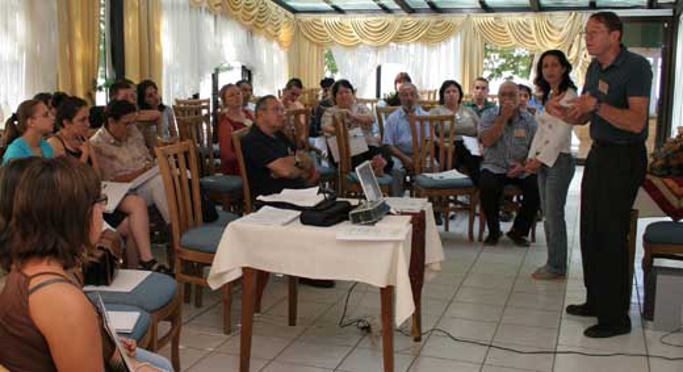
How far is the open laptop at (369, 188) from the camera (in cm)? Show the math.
Opposite edges: (369, 161), (369, 224)
Physical size ≈ 25.3 cm
Size in the image = 224 − 161 = 63 px
Focal length ≈ 700 px
Distance from the camera = focal length × physical size / size in the image = 700 × 25.3 / 63 = 281.1 cm
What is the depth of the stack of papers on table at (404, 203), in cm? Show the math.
Opposite edges: (387, 203), (429, 202)
Physical size ≈ 18.4 cm
Size in the image = √((429 − 387)² + (203 − 202)²) = 42 px
Distance from the camera = focal length × physical size / size in the image = 700 × 18.4 / 42 = 306.7 cm
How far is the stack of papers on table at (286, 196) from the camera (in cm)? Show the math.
Opposite edges: (256, 200), (324, 194)
Physical size ≈ 29.6 cm
Size in the image = √((324 − 256)² + (200 − 194)²) = 68 px
Distance from the camera = focal length × physical size / size in the image = 700 × 29.6 / 68 = 304.7 cm
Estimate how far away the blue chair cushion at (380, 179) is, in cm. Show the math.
Opposite edges: (347, 177), (393, 180)
Physical size ≈ 34.9 cm
Size in the image = √((393 − 347)² + (180 − 177)²) = 46 px
Distance from the camera = focal length × physical size / size in the image = 700 × 34.9 / 46 = 531.1 cm
